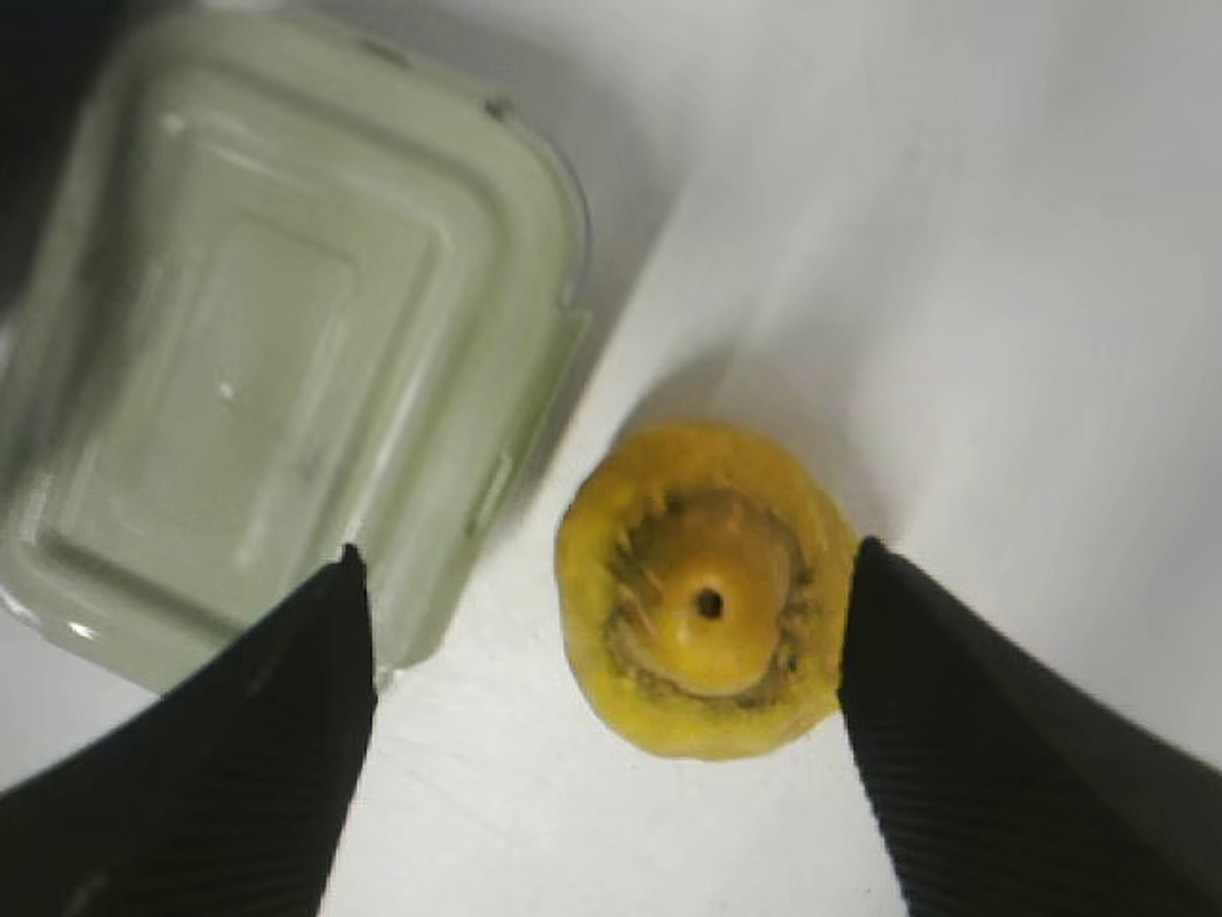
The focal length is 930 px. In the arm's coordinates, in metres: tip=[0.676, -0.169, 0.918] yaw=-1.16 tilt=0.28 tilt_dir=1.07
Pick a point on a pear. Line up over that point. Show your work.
Pear: pixel (707, 583)
Going straight down, the gripper lands at: (648, 511)
Offset right in the image ≈ 0.012 m
Offset up in the image ≈ -0.005 m
Image right, in the arm's axes = (cos(yaw), sin(yaw)) = (cos(-1.16), sin(-1.16)) = (0.399, -0.917)
Image up, in the arm's axes = (-sin(yaw), cos(yaw)) = (0.917, 0.399)
Move = offset right × image right + offset up × image up = 0.012 × (0.399, -0.917) + (-0.005) × (0.917, 0.399) = (0.000, -0.013) m
Target = tip + move = (0.676, -0.169) + (0.000, -0.013) = (0.676, -0.182) m
Distance to move = √(0.000² + (-0.013)²) = 0.013 m
Lined up already (within 0.02 m)? 0.013 < 0.02, so yes
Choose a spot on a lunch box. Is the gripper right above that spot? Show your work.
Lunch box: pixel (251, 383)
Going straight down, the gripper lands at: (648, 511)
Offset right in the image ≈ -0.076 m
Offset up in the image ≈ 0.021 m
Image right, in the arm's axes = (cos(yaw), sin(yaw)) = (cos(-1.16), sin(-1.16)) = (0.399, -0.917)
Image up, in the arm's axes = (-sin(yaw), cos(yaw)) = (0.917, 0.399)
Move = offset right × image right + offset up × image up = -0.076 × (0.399, -0.917) + 0.021 × (0.917, 0.399) = (-0.011, 0.078) m
Target = tip + move = (0.676, -0.169) + (-0.011, 0.078) = (0.665, -0.091) m
Distance to move = √((-0.011)² + 0.078²) = 0.079 m
Lined up (within 0.02 m)? 0.079 ≥ 0.02, so no
